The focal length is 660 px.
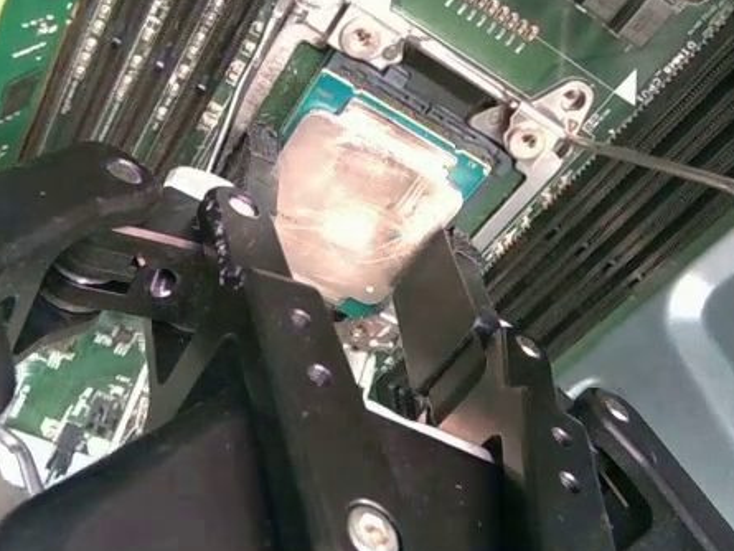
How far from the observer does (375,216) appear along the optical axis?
149 millimetres

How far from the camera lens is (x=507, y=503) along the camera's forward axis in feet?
0.283

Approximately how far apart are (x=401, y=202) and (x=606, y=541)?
8.4 centimetres

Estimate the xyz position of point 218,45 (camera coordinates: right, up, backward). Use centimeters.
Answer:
(-3.3, 5.1, -14.0)

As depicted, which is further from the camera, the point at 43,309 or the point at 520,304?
the point at 520,304

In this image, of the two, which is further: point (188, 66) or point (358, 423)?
point (188, 66)

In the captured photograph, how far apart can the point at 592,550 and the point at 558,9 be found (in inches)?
4.33

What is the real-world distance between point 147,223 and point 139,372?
11.4 centimetres

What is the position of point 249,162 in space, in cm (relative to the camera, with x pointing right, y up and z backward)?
(-2.4, 2.3, -13.0)

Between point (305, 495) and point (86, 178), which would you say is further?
point (86, 178)

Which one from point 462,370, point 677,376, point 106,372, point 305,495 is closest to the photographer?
point 305,495

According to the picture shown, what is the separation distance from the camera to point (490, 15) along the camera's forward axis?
0.464 feet

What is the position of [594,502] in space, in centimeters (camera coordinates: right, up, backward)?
(2.9, -2.9, -8.8)

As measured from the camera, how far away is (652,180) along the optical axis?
169 mm

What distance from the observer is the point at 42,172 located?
90 millimetres

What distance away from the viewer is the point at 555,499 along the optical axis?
84 millimetres

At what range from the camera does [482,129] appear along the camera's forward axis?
6.15 inches

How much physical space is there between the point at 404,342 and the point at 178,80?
0.078 meters

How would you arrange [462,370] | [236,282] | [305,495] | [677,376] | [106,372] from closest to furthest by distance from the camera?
[305,495] < [236,282] < [462,370] < [677,376] < [106,372]

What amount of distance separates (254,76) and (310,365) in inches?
3.47

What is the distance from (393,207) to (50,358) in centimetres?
12.4

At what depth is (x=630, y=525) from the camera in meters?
0.105

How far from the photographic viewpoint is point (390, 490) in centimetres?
6.9
